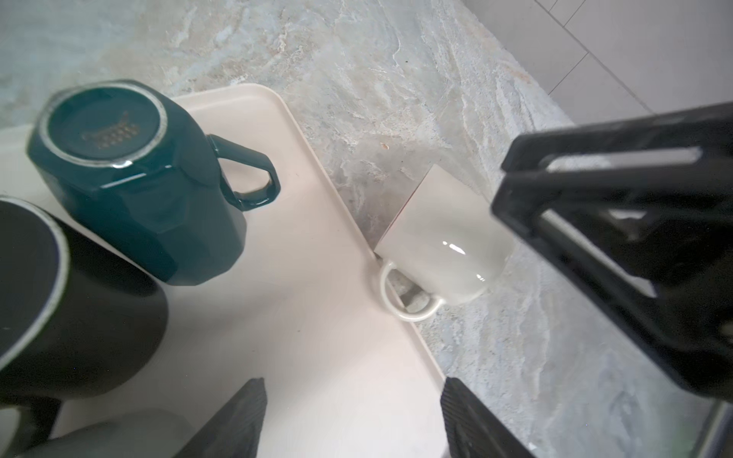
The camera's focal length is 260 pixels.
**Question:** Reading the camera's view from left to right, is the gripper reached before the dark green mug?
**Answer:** No

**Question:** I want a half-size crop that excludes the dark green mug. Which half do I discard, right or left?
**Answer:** Left

